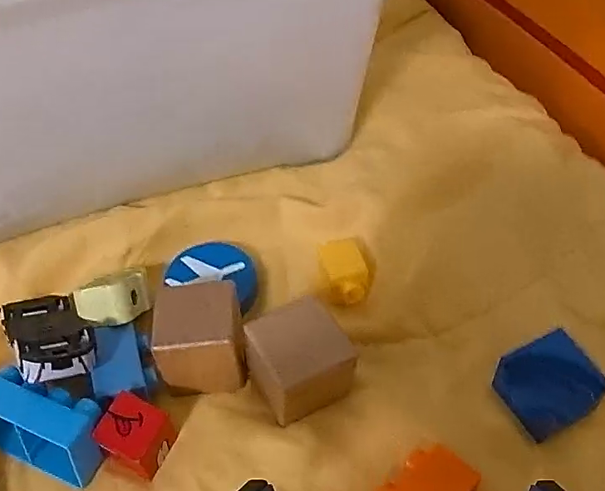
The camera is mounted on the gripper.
[request] Who's farther from the camera here, the spot at (559,462) or the spot at (370,141)? Tell me briefly.
[reply] That's the spot at (370,141).
[request] how far between the spot at (77,271) and the spot at (559,462)
Round it. Tell me briefly.
[reply] Just about 21 cm.
[request] What's the depth of the spot at (543,257) in this frame? Round it. Tell me briefly.
[reply] Close to 26 cm.
[request] what depth is the spot at (77,271) at
Round it. Tell me briefly.
[reply] Around 25 cm.
[request] Is it the case that the spot at (98,414) lies farther from the camera than the spot at (287,11)? Reply YES or NO.
[reply] NO
